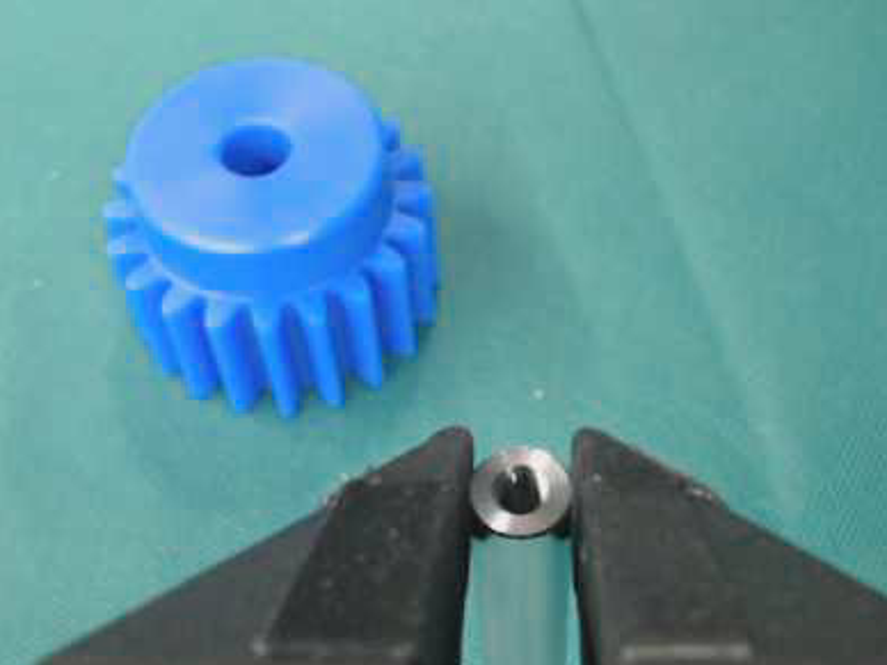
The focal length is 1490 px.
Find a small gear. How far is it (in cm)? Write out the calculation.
Location: (270, 227)
Opposite edges: (251, 63), (292, 415)
Span in pixels = sqrt((292 - 251)^2 + (415 - 63)^2) = 354 px
Actual span ≈ 7.0 cm
Distance = focal length * actual span / span in pixels = 1490 * 7.0 / 354 = 29.5 cm
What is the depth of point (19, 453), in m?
0.296
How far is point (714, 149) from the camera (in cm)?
33.6
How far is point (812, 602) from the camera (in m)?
0.105
